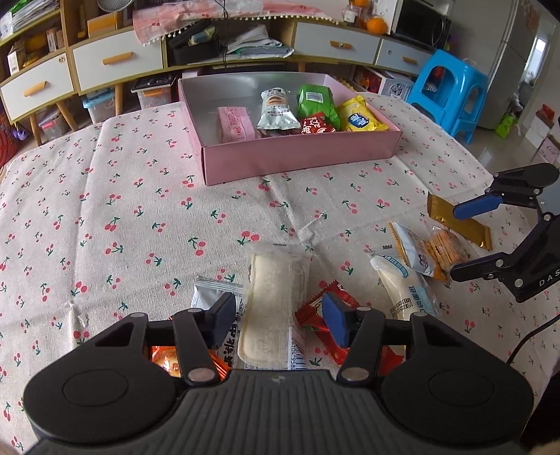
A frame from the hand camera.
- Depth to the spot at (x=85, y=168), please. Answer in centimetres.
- 24.1 centimetres
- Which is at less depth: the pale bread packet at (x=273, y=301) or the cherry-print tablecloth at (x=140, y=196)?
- the pale bread packet
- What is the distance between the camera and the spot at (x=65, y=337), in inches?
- 5.4 inches
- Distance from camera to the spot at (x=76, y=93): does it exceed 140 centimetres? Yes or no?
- no
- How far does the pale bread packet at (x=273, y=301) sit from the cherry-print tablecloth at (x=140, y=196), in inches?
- 6.6 inches
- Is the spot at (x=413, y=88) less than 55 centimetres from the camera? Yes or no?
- no
